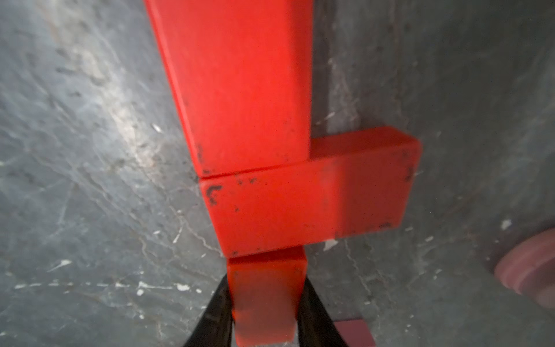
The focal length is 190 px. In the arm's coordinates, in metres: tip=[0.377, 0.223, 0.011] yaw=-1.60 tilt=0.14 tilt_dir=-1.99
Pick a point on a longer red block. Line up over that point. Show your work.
Longer red block: pixel (264, 277)
Going straight down, the gripper lands at: (268, 284)
Offset right in the picture ≈ -0.004 m
Offset up in the picture ≈ 0.023 m
Picture right, in the arm's axes = (cos(yaw), sin(yaw)) = (cos(-1.60), sin(-1.60)) = (-0.029, -1.000)
Picture up, in the arm's axes = (-sin(yaw), cos(yaw)) = (1.000, -0.029)
Move = offset right * picture right + offset up * picture up = -0.004 * (-0.029, -1.000) + 0.023 * (1.000, -0.029) = (0.023, 0.003) m
New position = tip + move = (0.377, 0.223) + (0.023, 0.003) = (0.400, 0.226) m
Length of the move = sqrt(0.023^2 + 0.003^2) = 0.023 m
Lined up to begin with (within 0.02 m)? 0.023 >= 0.02, so no
